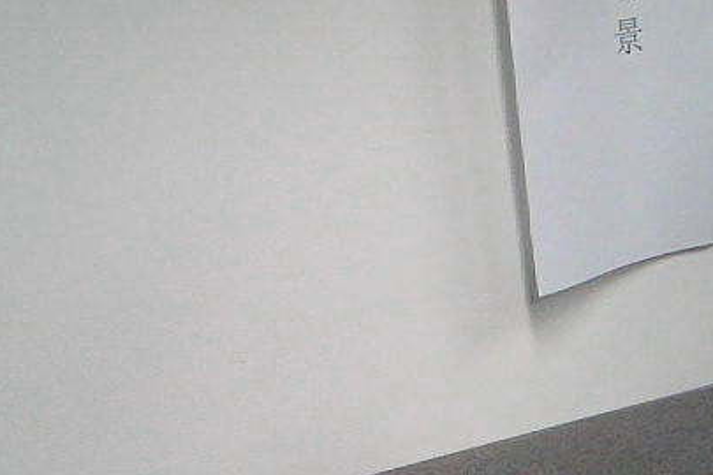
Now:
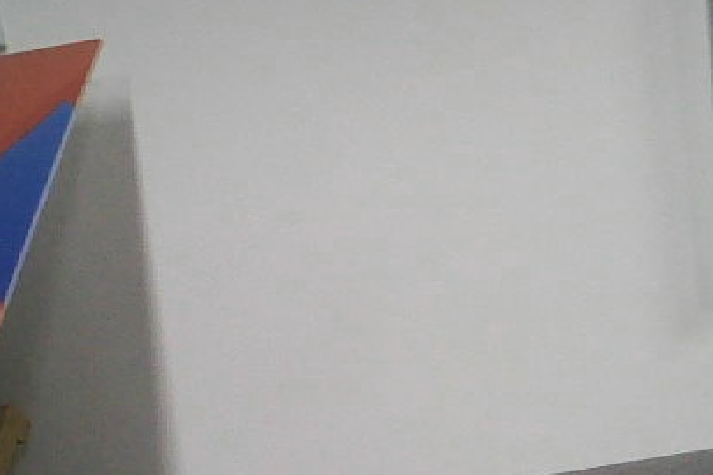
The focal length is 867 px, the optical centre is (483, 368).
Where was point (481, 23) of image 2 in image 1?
[251, 21]
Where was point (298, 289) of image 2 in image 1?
[68, 316]
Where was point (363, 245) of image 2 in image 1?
[139, 264]
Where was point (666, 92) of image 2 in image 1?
[453, 96]
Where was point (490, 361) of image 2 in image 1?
[291, 374]
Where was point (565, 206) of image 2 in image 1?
[358, 214]
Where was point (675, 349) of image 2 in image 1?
[475, 348]
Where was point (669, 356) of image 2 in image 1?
[470, 355]
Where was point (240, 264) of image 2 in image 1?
out of view
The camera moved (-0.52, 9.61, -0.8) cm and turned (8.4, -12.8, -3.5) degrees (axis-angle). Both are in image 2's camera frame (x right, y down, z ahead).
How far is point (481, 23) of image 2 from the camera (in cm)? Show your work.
Match in image 1: (251, 21)
Lens distortion: small
Without the rotation = (251, 21) rotated by (-8.4, 12.8, 3.5) degrees = (472, 163)
Shift in y = 163 - 23 = 140 px
Pixels from centre = 163 - 368 = -205 px
Depth = (focal length · move down - pixels from centre · move ahead) / shift = (867 · 9.61 - (-205) · (-0.8)) / 140 = (8331.87 - 164) / 140 = 8167.87 / 140 = 58.3 cm
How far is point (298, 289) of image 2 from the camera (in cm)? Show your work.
Match in image 1: (68, 316)
Lens distortion: small
Without the rotation = (68, 316) rotated by (-8.4, 12.8, 3.5) degrees = (286, 425)
Shift in y = 425 - 289 = 136 px
Pixels from centre = 425 - 368 = 57 px
Depth = (focal length · move down - pixels from centre · move ahead) / shift = (867 · 9.61 - 57 · (-0.8)) / 136 = (8331.87 - (-45.6)) / 136 = 8377.47 / 136 = 61.6 cm
